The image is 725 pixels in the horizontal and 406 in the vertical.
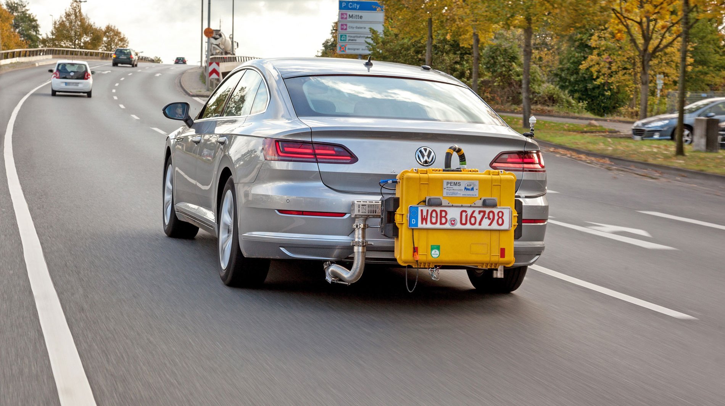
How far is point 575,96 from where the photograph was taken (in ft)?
199

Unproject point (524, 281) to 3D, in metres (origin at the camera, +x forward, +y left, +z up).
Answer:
(7.01, -1.23, -0.59)

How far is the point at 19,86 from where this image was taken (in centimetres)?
4506

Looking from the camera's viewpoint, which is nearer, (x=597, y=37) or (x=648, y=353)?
(x=648, y=353)

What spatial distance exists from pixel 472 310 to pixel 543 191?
0.89 metres

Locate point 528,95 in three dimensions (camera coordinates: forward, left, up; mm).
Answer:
(28547, -5143, 3330)

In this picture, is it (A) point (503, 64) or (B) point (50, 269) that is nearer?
(B) point (50, 269)

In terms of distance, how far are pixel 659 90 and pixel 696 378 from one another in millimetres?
54328

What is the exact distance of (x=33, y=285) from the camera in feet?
20.2

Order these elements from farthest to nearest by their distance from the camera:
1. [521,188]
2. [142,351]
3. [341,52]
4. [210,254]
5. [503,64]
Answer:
[503,64] > [341,52] > [210,254] > [521,188] > [142,351]

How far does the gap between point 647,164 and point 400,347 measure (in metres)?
15.1

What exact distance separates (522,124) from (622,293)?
2405cm

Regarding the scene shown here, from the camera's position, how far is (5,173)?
13.8 meters

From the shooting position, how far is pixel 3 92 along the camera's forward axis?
4038cm

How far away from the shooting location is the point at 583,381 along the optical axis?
4348mm

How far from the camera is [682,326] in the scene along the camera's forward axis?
5.65m

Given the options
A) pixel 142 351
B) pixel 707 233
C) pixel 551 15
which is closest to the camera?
pixel 142 351

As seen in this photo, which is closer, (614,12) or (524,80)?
(524,80)

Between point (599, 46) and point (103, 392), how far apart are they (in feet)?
176

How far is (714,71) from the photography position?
58656mm

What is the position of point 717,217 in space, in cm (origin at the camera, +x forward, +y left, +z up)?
(1202, -463, -19)

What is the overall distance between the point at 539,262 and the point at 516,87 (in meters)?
47.4

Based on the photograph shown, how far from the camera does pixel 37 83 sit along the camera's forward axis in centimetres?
4853
